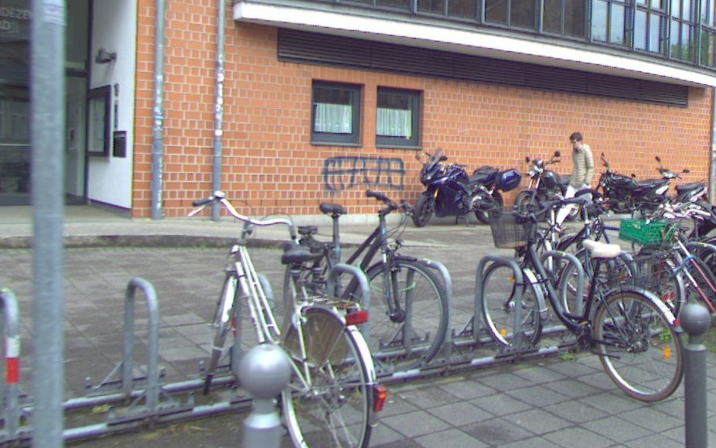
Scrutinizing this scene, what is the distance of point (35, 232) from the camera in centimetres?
931

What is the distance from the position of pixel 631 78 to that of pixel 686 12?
431 centimetres

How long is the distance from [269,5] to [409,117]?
3408 millimetres

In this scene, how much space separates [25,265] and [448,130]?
794 cm

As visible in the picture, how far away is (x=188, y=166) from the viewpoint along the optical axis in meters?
11.6

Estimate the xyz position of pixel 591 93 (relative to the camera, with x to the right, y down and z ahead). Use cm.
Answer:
(495, -267, 1576)

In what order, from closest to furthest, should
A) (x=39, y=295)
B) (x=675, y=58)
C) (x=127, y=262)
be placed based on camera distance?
(x=39, y=295)
(x=127, y=262)
(x=675, y=58)

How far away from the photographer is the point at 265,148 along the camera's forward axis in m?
12.1

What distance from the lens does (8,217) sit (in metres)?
10.9

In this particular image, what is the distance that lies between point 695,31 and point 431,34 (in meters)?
7.62

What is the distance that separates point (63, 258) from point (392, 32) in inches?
245

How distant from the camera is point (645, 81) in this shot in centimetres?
1675

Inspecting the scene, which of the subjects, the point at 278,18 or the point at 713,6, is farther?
the point at 713,6

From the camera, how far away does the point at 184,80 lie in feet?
37.4

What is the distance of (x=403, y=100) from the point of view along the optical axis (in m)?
14.0

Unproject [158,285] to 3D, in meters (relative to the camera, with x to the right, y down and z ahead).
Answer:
(-1.82, 0.53, 7.39)

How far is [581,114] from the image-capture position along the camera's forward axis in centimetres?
1574

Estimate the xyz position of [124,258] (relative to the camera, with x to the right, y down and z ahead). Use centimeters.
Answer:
(-252, 34, 873)

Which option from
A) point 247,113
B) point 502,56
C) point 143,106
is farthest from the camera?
point 502,56

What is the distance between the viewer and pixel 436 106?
13.8 m

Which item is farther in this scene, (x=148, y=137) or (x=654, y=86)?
(x=654, y=86)

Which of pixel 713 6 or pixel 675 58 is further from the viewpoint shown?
pixel 713 6

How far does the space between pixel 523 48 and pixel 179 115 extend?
6.14 m
